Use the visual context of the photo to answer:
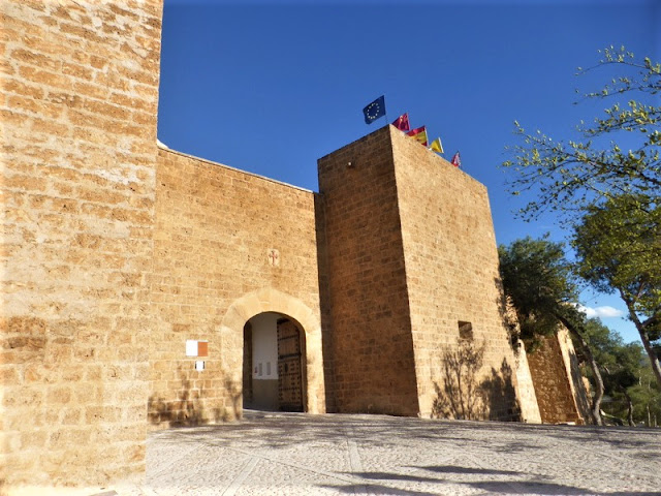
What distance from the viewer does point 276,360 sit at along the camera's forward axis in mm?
10875

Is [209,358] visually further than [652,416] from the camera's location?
No

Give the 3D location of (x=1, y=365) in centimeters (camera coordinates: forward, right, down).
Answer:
(296, -208, 74)

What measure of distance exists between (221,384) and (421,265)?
4.59 m

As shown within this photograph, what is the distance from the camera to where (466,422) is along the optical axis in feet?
25.7

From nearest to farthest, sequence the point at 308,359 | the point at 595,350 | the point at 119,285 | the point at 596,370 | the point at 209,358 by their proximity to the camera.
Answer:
the point at 119,285 → the point at 209,358 → the point at 308,359 → the point at 596,370 → the point at 595,350

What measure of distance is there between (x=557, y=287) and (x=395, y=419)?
821 centimetres

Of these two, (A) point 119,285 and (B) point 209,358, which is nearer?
(A) point 119,285

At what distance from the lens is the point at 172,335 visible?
743cm

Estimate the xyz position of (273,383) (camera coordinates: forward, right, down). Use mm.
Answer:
(11008, -1348, 3194)

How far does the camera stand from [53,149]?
345 cm

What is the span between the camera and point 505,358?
1173 cm

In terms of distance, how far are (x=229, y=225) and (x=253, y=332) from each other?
4648mm

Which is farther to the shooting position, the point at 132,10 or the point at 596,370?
the point at 596,370

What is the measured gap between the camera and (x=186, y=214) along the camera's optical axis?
320 inches

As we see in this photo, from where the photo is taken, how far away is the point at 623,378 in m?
24.6

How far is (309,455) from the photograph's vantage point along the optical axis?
4414 millimetres

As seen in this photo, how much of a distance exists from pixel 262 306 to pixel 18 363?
19.1 feet

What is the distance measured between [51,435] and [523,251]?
46.2 ft

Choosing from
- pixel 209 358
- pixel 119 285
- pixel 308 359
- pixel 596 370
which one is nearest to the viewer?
pixel 119 285

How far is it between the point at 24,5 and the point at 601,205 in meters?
8.78

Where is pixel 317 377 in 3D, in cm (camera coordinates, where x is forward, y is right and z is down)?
(945, -26, 262)

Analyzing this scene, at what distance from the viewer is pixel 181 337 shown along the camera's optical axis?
752 cm
